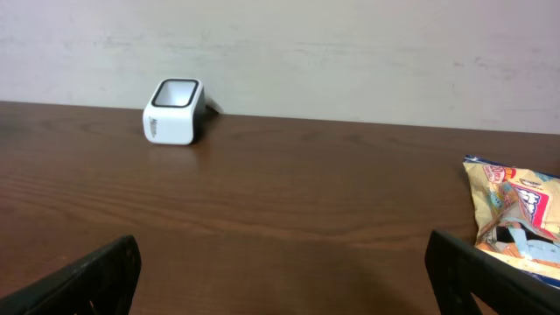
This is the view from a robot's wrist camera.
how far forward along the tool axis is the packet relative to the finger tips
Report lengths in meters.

0.222

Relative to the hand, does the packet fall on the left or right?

right

